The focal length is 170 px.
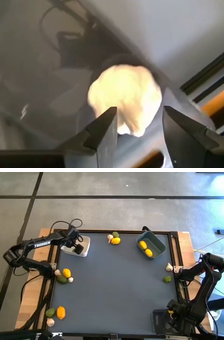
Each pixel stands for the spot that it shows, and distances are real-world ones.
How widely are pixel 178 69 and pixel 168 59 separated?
0.056 ft

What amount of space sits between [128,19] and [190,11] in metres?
0.061

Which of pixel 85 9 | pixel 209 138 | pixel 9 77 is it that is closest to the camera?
pixel 209 138

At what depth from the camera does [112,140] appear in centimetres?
8.0

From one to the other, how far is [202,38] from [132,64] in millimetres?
78

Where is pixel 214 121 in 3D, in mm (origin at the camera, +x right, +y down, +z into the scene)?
(114, 42, 181)

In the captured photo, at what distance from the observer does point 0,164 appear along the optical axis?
0.039 metres

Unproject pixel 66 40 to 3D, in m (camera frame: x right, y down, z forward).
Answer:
(-0.042, -0.041, 0.166)

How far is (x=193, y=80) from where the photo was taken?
0.574 feet

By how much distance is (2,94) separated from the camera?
18.6 centimetres

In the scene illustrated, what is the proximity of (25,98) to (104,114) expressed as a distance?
0.132 m

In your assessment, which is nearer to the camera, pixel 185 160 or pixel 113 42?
pixel 185 160

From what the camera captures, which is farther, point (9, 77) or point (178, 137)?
point (9, 77)

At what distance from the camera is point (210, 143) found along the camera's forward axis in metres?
0.059

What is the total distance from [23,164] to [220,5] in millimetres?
196

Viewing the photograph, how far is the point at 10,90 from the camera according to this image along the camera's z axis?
0.603 feet

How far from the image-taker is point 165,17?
0.160 meters

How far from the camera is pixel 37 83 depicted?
0.181 m

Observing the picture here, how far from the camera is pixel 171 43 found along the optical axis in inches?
6.74

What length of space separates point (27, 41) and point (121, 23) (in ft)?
0.288

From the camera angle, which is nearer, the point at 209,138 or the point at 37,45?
the point at 209,138

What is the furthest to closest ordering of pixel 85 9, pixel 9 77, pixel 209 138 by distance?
pixel 9 77 → pixel 85 9 → pixel 209 138

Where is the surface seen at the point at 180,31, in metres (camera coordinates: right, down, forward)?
(0.068, -0.052, 0.167)
